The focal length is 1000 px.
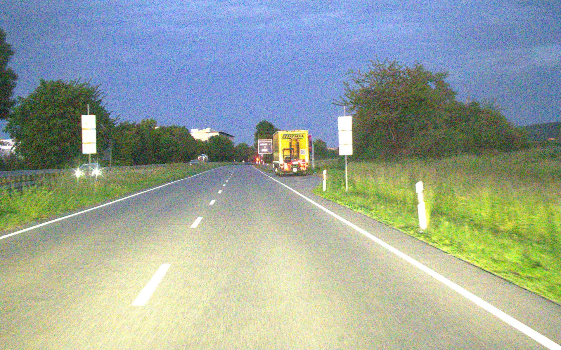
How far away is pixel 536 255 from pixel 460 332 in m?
6.79

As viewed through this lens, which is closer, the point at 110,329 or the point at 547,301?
the point at 110,329

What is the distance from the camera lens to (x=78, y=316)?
9.76 m

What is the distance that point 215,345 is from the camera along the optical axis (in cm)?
834

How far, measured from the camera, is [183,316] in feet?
32.2

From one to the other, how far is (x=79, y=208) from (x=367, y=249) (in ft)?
51.3

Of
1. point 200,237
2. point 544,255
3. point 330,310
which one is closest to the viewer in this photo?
point 330,310

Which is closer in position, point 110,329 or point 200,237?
point 110,329

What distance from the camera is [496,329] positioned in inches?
357

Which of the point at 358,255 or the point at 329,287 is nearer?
the point at 329,287

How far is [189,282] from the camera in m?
12.5

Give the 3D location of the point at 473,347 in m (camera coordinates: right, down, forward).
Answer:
(1.59, 1.43, 8.17)

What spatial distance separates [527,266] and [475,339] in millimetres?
5586

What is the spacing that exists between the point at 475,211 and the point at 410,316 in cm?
1488

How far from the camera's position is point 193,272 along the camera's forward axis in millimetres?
13699

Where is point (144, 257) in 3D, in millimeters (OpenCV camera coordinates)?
(-2093, 1338, 15577)

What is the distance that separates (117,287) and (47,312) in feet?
6.65

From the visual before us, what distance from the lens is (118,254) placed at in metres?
16.1

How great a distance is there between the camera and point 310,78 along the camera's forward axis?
4414cm

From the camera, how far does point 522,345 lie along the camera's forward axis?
8.31 meters

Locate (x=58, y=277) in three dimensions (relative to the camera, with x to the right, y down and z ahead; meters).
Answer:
(-2.85, 1.37, 12.98)

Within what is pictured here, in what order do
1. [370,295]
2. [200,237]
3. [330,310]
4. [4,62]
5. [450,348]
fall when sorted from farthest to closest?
[4,62] → [200,237] → [370,295] → [330,310] → [450,348]

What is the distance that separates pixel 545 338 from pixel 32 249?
10.7 meters
